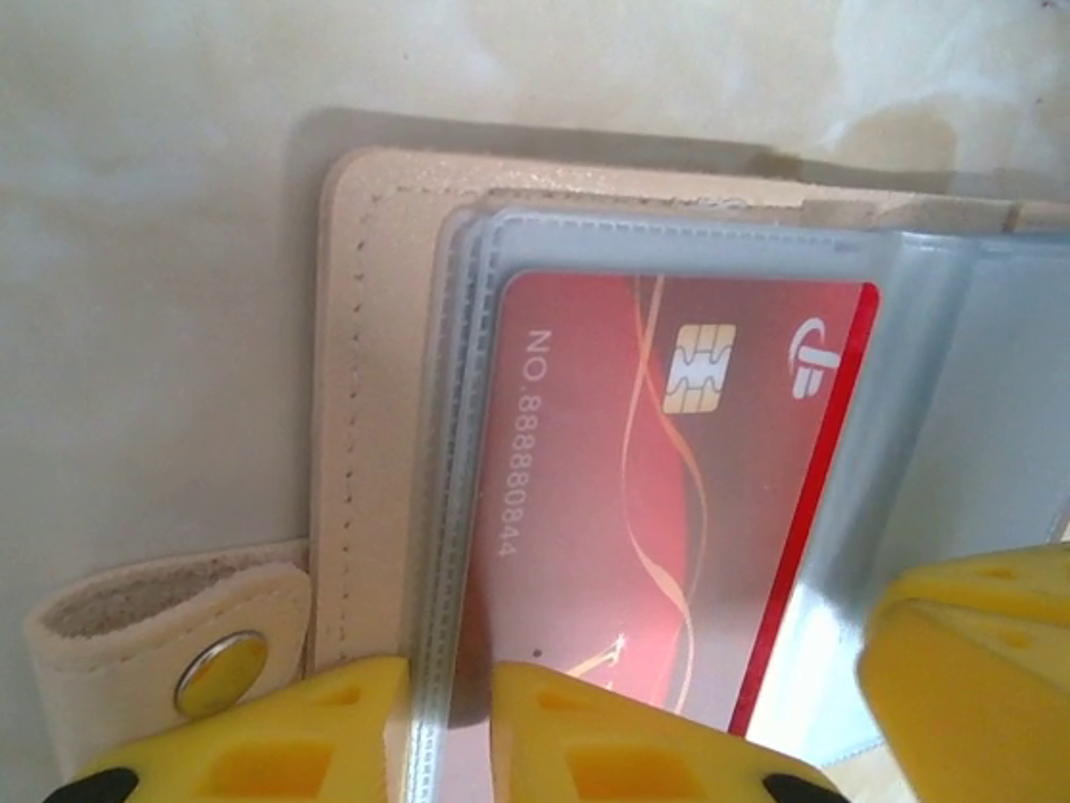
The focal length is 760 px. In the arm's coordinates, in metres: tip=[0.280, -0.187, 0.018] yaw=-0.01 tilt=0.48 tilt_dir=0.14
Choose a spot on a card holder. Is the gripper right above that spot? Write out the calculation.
Card holder: at (369, 394)
Where the gripper would land: (434, 675)
Error right in the image ≈ -0.006 m
Error up in the image ≈ 0.039 m
Image right, in the arm's axes = (cos(yaw), sin(yaw)) = (cos(-0.01), sin(-0.01)) = (1.000, -0.010)
Image up, in the arm's axes = (-sin(yaw), cos(yaw)) = (0.010, 1.000)
Move = error right × image right + error up × image up = -0.006 × (1.000, -0.010) + 0.039 × (0.010, 1.000) = (-0.006, 0.039) m
Goal = tip + move = (0.280, -0.187) + (-0.006, 0.039) = (0.274, -0.148) m
Length of the move = √((-0.006)² + 0.039²) = 0.039 m
Lined up (within 0.02 m)? 0.039 ≥ 0.02, so no
